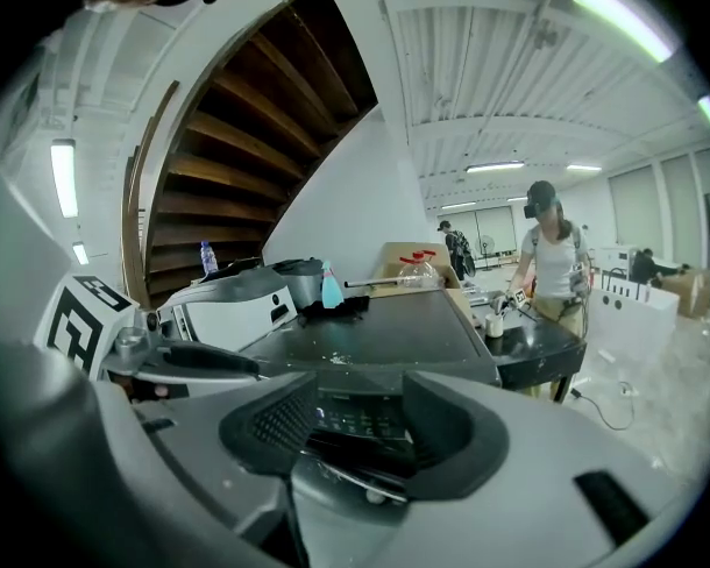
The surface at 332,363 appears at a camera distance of 31 cm.
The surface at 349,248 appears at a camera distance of 167 cm.
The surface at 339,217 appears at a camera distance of 162 cm.
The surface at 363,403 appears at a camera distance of 22 cm.
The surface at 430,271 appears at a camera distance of 92 cm.
